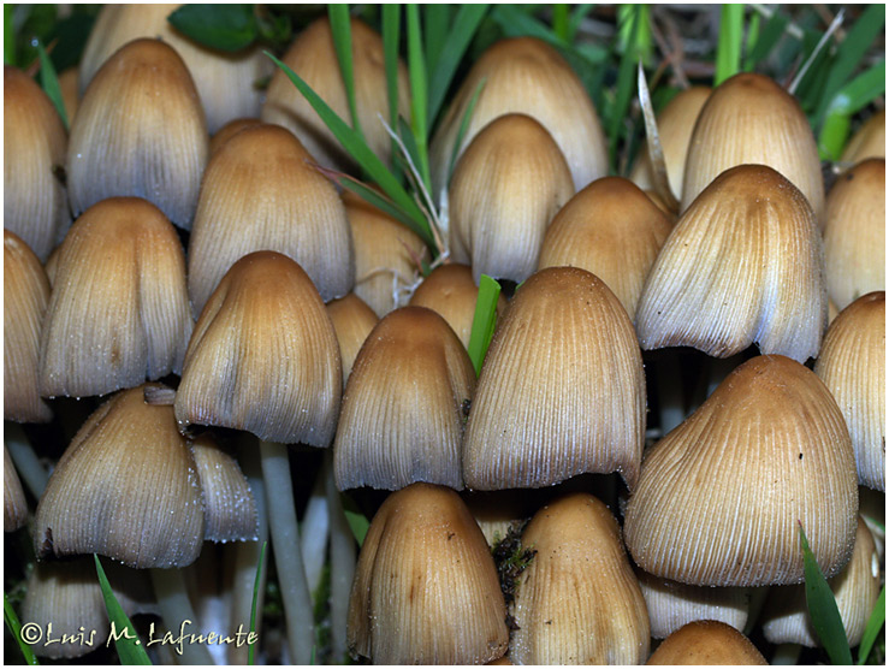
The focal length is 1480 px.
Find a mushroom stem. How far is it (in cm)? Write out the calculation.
Location: (289, 550)
Endpoints: (272, 442), (306, 663)
Span in the image = √((306 - 272)² + (663 - 442)²) = 224 px
Physical span ≈ 3.2 cm
Distance = focal length × physical span / span in the image = 1480 × 3.2 / 224 = 21.1 cm
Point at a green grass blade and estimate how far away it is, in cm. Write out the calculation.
Location: (363, 155)
Endpoints: (267, 52), (436, 252)
Span in the image = √((436 - 267)² + (252 - 52)²) = 262 px
Physical span ≈ 3.8 cm
Distance = focal length × physical span / span in the image = 1480 × 3.8 / 262 = 21.5 cm
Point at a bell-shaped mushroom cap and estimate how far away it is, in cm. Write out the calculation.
Location: (748, 483)
Endpoints: (650, 572), (835, 403)
Span in the image = √((835 - 650)² + (572 - 403)²) = 251 px
Physical span ≈ 3.0 cm
Distance = focal length × physical span / span in the image = 1480 × 3.0 / 251 = 17.7 cm
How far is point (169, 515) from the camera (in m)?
0.193
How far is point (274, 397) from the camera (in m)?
0.190
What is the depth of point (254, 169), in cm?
20.8
